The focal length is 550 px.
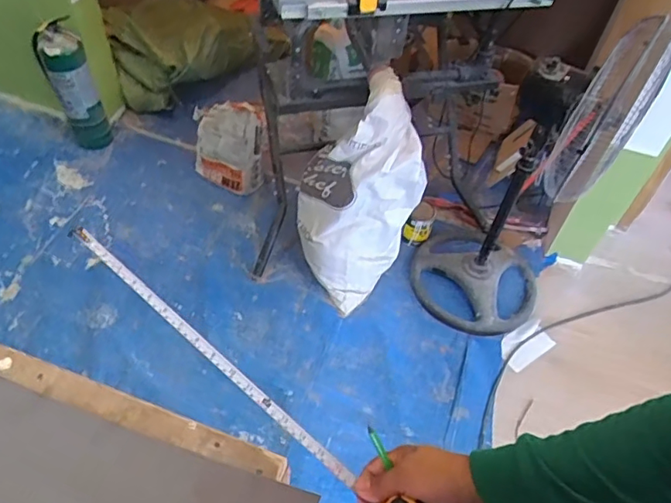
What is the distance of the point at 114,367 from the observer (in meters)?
1.547

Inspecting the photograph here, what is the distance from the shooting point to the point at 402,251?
1852 mm

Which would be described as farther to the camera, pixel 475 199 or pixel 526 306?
pixel 475 199

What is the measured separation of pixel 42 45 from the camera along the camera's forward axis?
1.853m

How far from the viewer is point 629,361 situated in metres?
1.817

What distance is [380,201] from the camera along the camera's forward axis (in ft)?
5.123

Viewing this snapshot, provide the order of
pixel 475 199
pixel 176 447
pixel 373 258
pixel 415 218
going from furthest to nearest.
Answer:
1. pixel 475 199
2. pixel 415 218
3. pixel 373 258
4. pixel 176 447

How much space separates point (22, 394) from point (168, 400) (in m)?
0.882

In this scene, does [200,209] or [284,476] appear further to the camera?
[200,209]

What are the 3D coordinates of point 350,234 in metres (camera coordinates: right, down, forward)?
(0.044, -0.052, 1.630)

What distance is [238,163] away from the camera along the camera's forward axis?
6.555 feet

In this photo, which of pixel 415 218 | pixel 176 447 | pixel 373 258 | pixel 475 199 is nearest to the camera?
pixel 176 447

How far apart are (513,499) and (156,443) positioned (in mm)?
393

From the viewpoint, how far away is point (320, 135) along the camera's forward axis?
213.8 cm

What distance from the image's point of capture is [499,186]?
7.272ft

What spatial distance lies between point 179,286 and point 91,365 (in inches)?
13.09

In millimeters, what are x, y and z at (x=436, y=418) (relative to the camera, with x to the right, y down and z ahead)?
(286, 470, 1540)

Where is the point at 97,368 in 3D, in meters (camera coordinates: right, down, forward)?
(-0.676, 0.333, 1.546)

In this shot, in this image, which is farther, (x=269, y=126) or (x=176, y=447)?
(x=269, y=126)

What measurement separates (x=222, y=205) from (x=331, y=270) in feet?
1.794

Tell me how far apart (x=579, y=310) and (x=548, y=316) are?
0.419 ft

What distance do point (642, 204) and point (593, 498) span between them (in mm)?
1958

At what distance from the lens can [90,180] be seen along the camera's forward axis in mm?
2082
